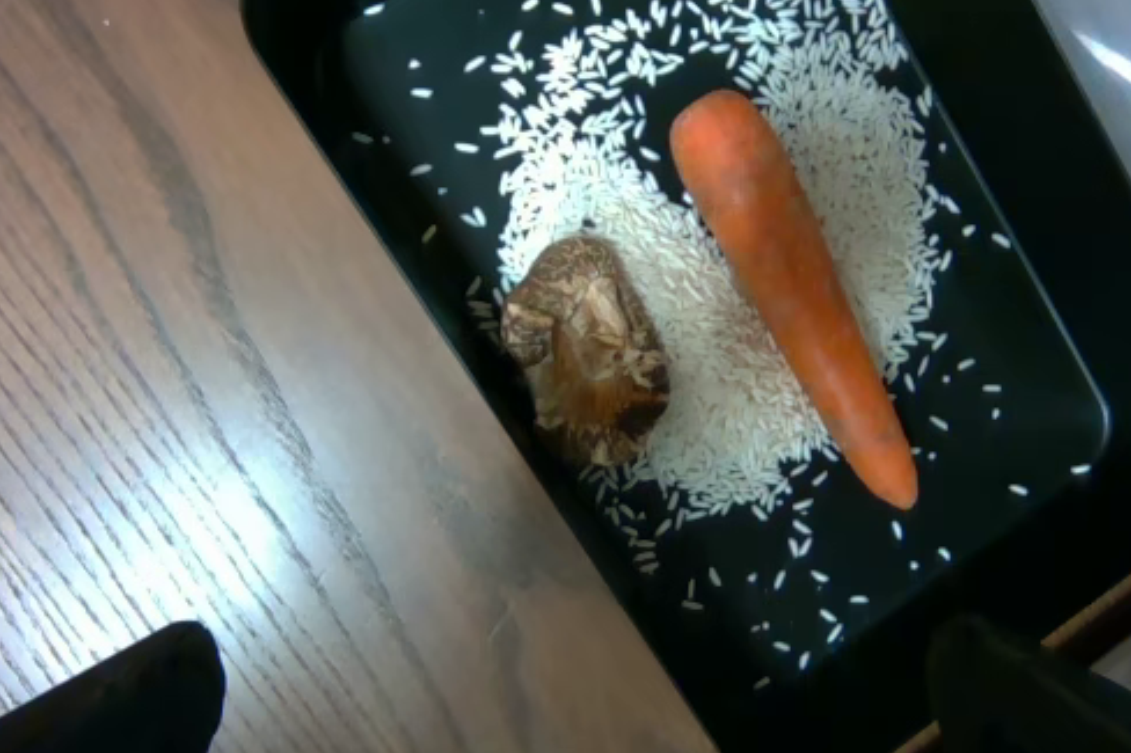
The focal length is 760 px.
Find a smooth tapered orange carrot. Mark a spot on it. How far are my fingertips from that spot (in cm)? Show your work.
Where the fingertips would meet: at (571, 657), depth: about 9.5 cm
Smooth tapered orange carrot: at (735, 167), depth: about 20.9 cm
Forward = object depth - fingertip depth = 20.9 - 9.5 = 11.4 cm
Right of the fingertips: about 4.5 cm
Down from the fingertips: about -9.6 cm
Straight-line distance = sqrt(forward^2 + right^2 + down^2) = sqrt(11.4^2 + 4.5^2 + (-9.6)^2) = 15.6 cm
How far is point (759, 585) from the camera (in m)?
0.244
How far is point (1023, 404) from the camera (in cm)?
25.4
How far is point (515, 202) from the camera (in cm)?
22.7
